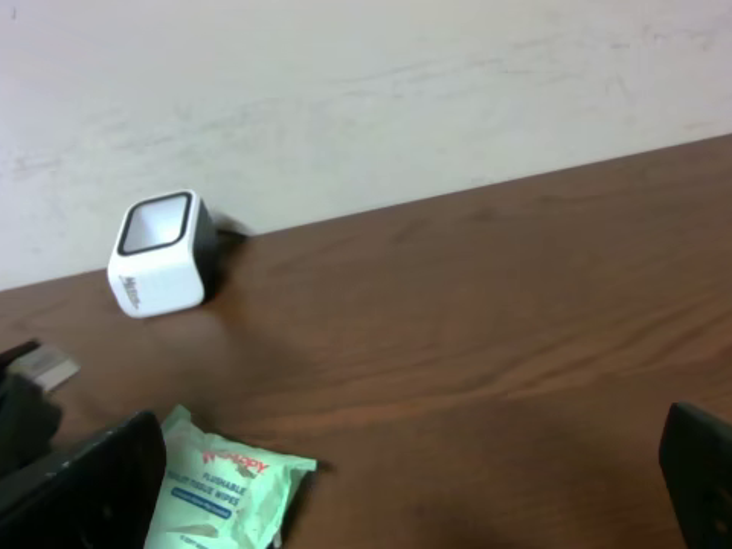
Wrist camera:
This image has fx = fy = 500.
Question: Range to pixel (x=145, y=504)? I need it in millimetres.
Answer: 90 mm.

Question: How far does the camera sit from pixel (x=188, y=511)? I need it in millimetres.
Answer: 264 mm.

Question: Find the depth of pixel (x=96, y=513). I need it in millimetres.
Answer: 78 mm.

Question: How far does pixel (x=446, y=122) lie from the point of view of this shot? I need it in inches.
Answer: 22.3 in.

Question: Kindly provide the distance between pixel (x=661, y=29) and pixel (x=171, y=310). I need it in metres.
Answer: 0.602 m.

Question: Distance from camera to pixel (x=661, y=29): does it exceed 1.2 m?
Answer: No.

